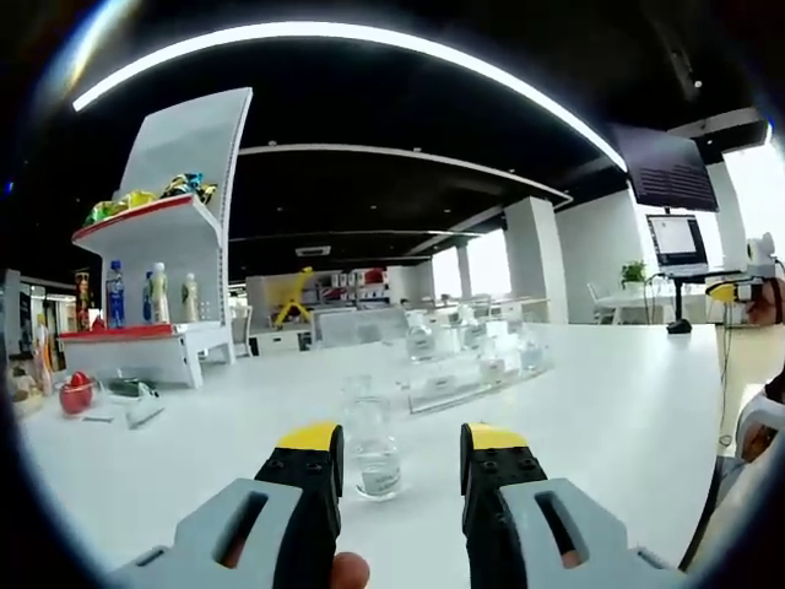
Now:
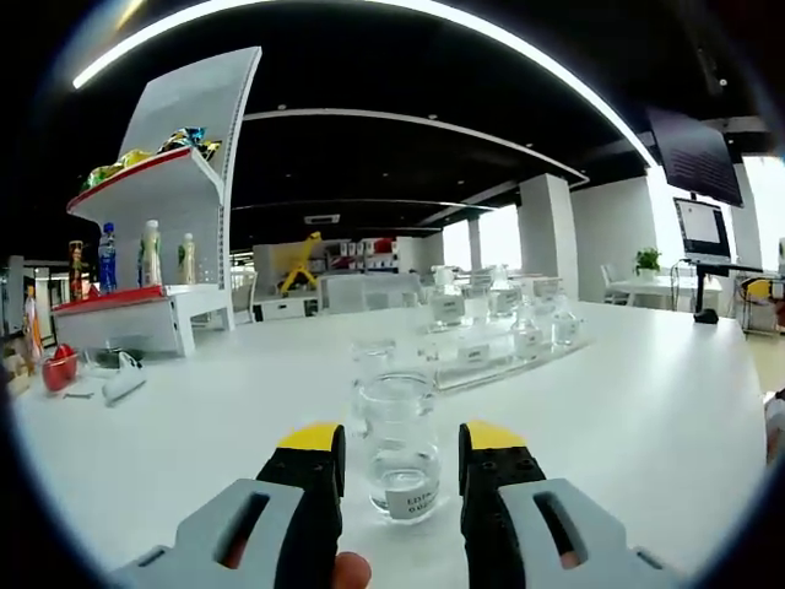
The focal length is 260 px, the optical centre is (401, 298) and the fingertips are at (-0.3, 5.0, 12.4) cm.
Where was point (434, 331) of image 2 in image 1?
[410, 365]
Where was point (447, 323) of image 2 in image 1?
[419, 358]
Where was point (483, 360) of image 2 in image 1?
[451, 387]
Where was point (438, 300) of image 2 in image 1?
[410, 340]
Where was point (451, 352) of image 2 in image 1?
[422, 382]
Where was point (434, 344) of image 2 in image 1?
[408, 375]
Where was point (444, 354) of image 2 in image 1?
[416, 383]
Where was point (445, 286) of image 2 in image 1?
[418, 326]
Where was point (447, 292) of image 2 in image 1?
[419, 332]
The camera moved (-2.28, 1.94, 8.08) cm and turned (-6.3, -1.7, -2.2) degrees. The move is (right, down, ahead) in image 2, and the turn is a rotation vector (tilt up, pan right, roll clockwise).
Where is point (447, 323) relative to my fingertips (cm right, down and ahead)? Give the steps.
Match in image 1: (419, 358)
Lens distortion: small
Corrected for the turn = (419, 358) rotated by (6.3, 1.7, 2.2) degrees = (425, 329)
Disparity in x = 425 − 447 = -22 px
Pixels from centre = 425 − 401 = 24 px
Depth = (focal length × move right − pixels from centre × move ahead) / disparity = (260 × (-2.28) − 24 × 8.08) / (-22) = (-592.8 − 193.92) / (-22) = -786.72 / (-22) = 35.8 cm
Right of the camera = (x − centre x) × depth / focal length = (447 − 401) × 35.8 / 260 = 6.3 cm
Down from the camera = (y − centre y) × depth / focal length = (323 − 298) × 35.8 / 260 = 3.4 cm
Offset = (right, down, depth) − fingertips = (6.3, 3.4, 35.8) − (-0.3, 5.0, 12.4) = (6.6, -1.6, 23.4) cm
Between the fingers? no
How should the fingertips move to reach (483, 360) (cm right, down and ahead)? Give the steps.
Match in image 1: (451, 387)
Lens distortion: too large to triangulate
Depth ≈ 32.4 cm
Right of the camera ≈ 10.9 cm
Down from the camera ≈ 8.1 cm
Offset = (right, down, depth) − fingertips = (10.9, 8.1, 32.4) − (-0.3, 5.0, 12.4) = (11.2, 3.1, 20.0) cm
Between the fingers? no
